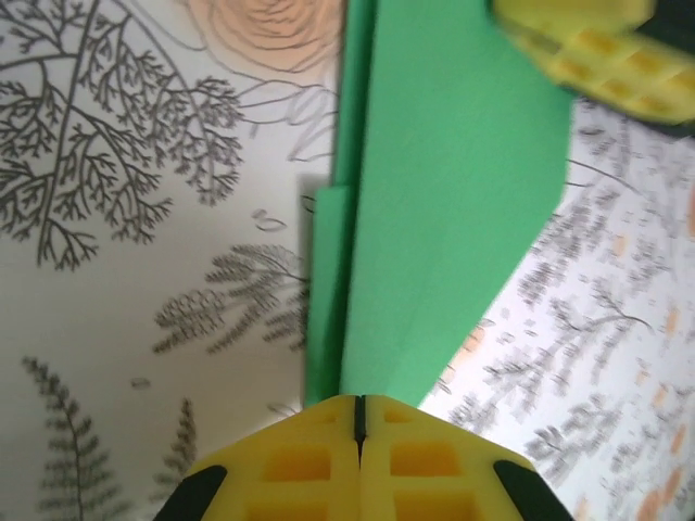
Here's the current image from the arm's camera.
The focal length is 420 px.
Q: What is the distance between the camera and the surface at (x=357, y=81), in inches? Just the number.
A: 3.7
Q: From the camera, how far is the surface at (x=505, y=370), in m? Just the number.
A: 0.149
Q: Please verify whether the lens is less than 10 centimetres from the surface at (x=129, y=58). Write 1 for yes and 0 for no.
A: 1
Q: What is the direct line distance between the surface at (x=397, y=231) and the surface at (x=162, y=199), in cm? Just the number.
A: 5.6
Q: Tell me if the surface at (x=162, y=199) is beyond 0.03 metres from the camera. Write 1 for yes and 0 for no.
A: 1
